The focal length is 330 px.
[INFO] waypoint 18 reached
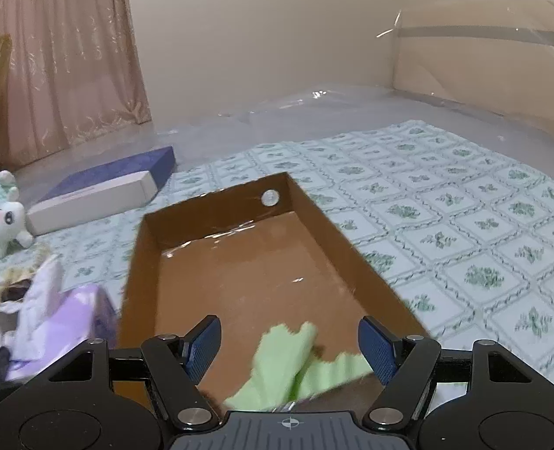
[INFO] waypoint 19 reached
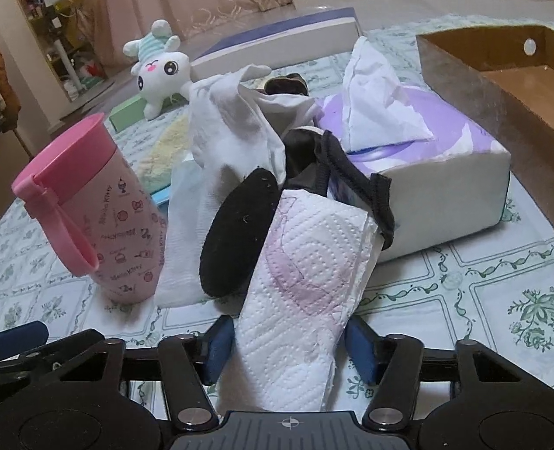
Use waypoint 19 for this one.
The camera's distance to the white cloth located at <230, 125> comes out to 21.4 cm.
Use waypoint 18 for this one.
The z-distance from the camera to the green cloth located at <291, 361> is 24.5 cm.
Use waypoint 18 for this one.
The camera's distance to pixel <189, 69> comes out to 129.9 cm.
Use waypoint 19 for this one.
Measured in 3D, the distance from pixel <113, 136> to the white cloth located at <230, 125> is 54.3 cm.
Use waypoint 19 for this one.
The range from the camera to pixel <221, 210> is 20.1 cm.
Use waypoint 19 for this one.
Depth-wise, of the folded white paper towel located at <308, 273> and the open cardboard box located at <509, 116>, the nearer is the folded white paper towel.
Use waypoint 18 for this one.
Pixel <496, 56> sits 85.9 cm from the camera.
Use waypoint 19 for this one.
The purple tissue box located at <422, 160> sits 14.8 cm from the camera.
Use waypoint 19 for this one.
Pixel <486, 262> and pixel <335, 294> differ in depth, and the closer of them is pixel <335, 294>.
